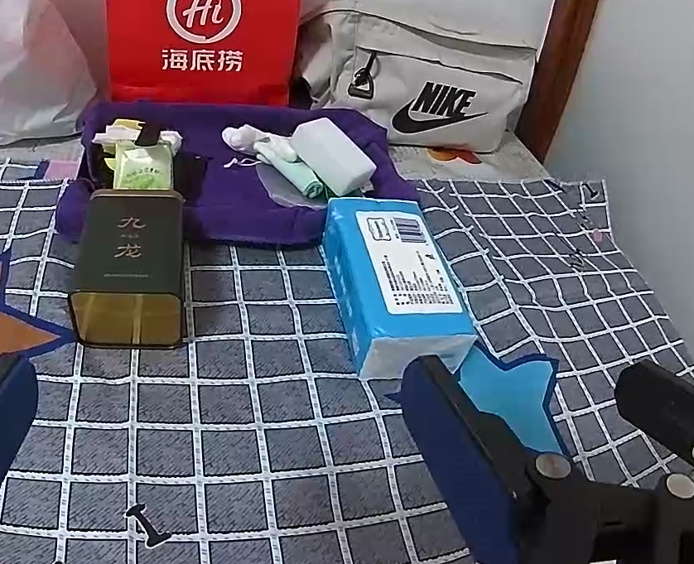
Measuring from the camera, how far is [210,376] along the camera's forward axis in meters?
0.356

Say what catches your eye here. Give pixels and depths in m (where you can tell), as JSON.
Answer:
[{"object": "dark green tin", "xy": [131, 269], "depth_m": 0.327}, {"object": "green packet", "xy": [143, 167], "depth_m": 0.428}, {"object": "purple towel", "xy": [228, 203]}, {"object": "blue tissue pack", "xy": [398, 286], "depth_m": 0.388}, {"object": "red paper bag", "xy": [204, 4], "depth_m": 0.490}, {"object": "white sponge block", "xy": [334, 153], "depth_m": 0.498}]

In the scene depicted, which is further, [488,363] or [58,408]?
[488,363]

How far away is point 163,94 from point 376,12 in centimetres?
28.6

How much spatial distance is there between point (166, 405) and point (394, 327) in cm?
16.7

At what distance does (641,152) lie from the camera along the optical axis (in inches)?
27.28

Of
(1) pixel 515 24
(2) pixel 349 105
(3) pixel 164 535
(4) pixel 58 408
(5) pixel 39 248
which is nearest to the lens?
(3) pixel 164 535

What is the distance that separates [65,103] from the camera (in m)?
0.485

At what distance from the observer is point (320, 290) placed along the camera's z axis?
1.466ft

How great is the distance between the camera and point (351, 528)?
30.4 centimetres

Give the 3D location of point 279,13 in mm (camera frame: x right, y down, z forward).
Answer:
(-66, -307, 525)

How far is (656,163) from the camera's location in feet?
2.199

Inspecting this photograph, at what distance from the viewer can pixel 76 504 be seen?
10.15 inches

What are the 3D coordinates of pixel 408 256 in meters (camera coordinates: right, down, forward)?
(0.051, -0.020, 0.415)

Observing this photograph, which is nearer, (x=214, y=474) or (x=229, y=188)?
(x=214, y=474)

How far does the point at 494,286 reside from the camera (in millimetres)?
491

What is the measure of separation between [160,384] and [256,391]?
0.227 feet

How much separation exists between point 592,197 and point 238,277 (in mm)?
561
